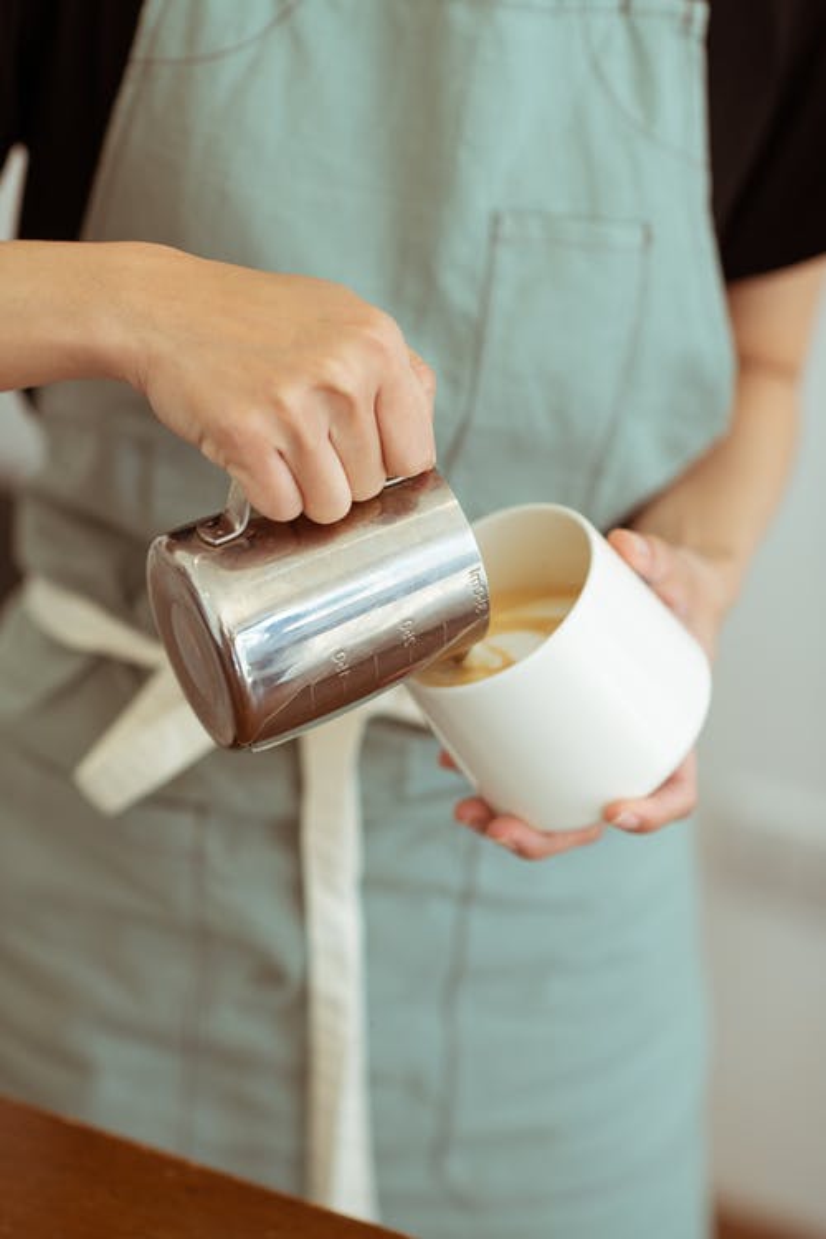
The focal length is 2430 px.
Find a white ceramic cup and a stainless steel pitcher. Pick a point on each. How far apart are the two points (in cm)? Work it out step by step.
White ceramic cup: at (574, 683), depth ≈ 70.9 cm
Stainless steel pitcher: at (313, 607), depth ≈ 66.2 cm
Difference in the image plane ≈ 7.7 cm
Depth difference = 70.9 - 66.2 = 4.7 cm
Total distance = √(difference in the image plane² + depth difference²) = √(7.7² + 4.7²) = 9.0 cm
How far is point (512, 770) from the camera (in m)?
0.733
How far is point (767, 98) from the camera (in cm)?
85.9
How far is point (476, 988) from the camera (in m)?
0.934
